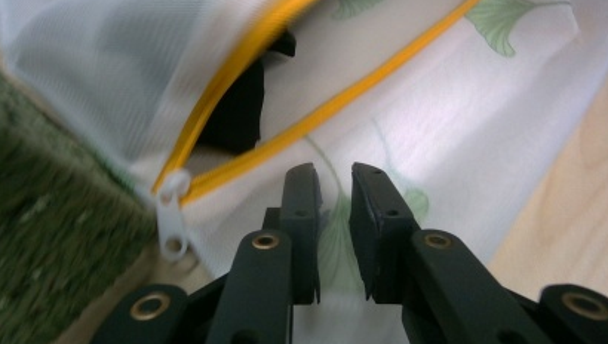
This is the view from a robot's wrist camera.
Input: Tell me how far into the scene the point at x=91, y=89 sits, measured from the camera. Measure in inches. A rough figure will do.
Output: It's 4 in away.
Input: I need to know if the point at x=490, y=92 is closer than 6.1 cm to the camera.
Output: Nope.
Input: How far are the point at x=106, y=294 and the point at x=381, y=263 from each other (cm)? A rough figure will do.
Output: roughly 8 cm
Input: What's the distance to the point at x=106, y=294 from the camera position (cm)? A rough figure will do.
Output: Close to 9 cm.
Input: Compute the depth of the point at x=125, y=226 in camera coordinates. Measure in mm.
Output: Roughly 93 mm from the viewpoint.
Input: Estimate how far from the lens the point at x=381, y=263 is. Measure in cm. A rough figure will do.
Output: I'd estimate 7 cm.
